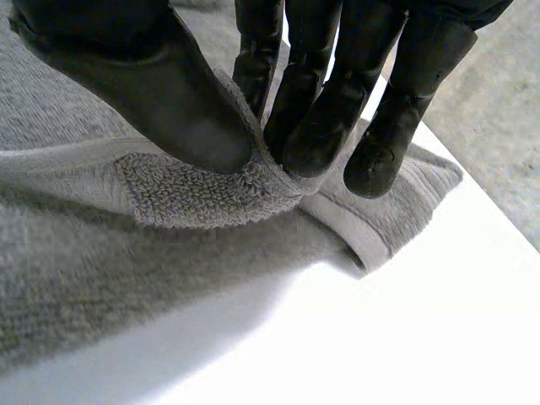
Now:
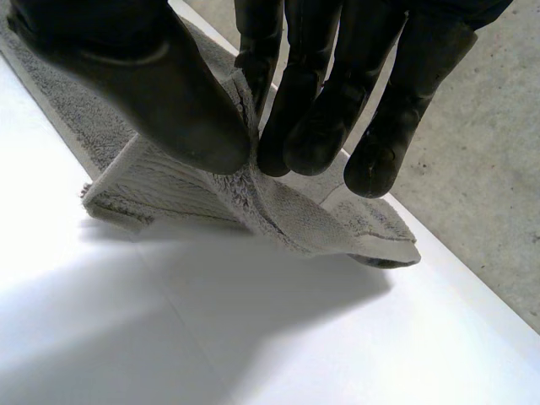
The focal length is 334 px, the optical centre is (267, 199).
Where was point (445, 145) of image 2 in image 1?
out of view
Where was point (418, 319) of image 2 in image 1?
[512, 328]
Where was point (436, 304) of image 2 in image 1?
[530, 315]
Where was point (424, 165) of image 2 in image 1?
[531, 167]
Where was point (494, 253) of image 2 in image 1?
out of view
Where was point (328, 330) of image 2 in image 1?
[433, 326]
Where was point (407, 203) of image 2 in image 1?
[502, 204]
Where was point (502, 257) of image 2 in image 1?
out of view
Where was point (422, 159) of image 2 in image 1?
[529, 160]
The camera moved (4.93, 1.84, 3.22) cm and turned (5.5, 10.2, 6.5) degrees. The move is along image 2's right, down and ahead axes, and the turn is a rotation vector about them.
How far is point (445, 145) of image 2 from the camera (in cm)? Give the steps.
Same point in image 1: out of view, so can't triangulate
Depth by eye ≈ 57.0 cm
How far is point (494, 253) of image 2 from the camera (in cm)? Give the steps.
Same point in image 1: out of view, so can't triangulate
Depth by eye ≈ 54.3 cm
